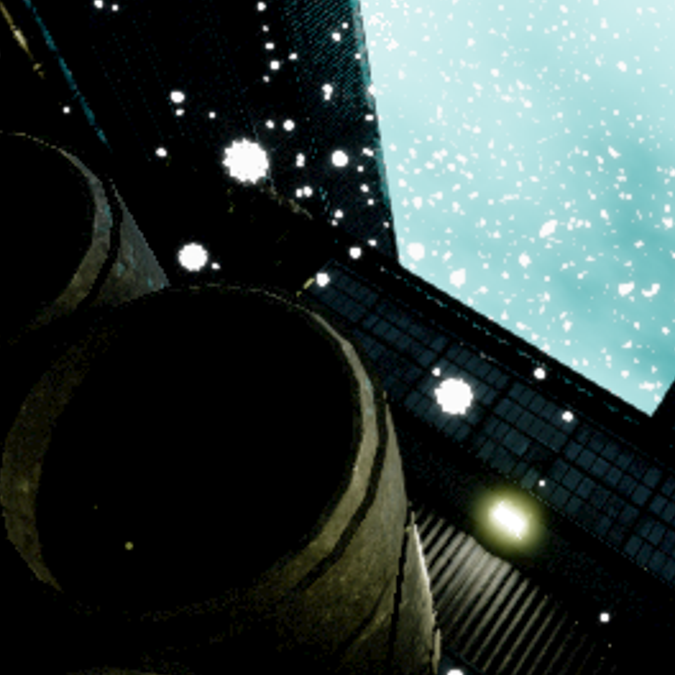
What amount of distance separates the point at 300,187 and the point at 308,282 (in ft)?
34.8

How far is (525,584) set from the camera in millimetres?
10774

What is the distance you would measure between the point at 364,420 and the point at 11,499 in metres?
1.80

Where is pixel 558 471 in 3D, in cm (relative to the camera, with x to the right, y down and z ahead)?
(324, 194, 1161)

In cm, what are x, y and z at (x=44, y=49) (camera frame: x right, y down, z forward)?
(-458, -475, 1452)

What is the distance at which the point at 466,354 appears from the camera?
12.9 m

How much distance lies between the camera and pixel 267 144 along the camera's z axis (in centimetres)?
2244

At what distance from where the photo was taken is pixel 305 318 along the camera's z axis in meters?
4.78

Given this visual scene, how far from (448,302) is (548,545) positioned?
414 cm

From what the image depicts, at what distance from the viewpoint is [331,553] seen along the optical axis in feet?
13.7

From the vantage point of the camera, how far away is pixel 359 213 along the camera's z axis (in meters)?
27.5

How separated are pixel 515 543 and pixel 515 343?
3.08 metres

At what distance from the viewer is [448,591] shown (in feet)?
35.8

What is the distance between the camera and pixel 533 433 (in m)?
12.0

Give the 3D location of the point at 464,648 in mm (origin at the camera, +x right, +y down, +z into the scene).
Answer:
(1673, 3930, 10538)

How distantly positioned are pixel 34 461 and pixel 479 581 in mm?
7373

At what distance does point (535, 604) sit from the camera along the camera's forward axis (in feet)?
34.8

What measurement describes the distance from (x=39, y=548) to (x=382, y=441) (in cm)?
183
